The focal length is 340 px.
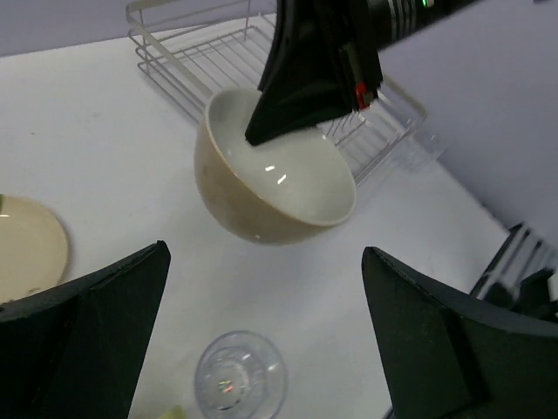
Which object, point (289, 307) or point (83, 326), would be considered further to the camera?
point (289, 307)

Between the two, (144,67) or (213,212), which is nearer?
(213,212)

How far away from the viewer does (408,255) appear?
53.7 cm

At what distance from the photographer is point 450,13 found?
21.9 centimetres

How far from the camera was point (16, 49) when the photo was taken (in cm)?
48.6

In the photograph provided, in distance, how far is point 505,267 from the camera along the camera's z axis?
0.586 meters

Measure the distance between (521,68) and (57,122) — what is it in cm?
73.6

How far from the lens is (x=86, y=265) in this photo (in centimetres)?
38.4

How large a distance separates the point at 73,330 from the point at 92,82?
0.540 m

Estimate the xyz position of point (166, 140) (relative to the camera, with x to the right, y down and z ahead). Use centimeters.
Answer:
(-16.4, -10.6, 50.4)

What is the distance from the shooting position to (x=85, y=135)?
1.528 feet

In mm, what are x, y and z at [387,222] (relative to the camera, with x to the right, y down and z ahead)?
(180, 17, 558)

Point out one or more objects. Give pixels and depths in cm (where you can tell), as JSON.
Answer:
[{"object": "bowl", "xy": [277, 179], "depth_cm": 26.9}, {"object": "rack", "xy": [219, 52], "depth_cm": 64.0}, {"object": "glass", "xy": [240, 380]}]

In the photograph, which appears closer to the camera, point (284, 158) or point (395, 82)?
point (284, 158)

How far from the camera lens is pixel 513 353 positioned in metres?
0.054

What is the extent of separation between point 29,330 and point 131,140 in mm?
463

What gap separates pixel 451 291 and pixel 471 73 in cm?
68.1

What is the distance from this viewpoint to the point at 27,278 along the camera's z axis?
357mm
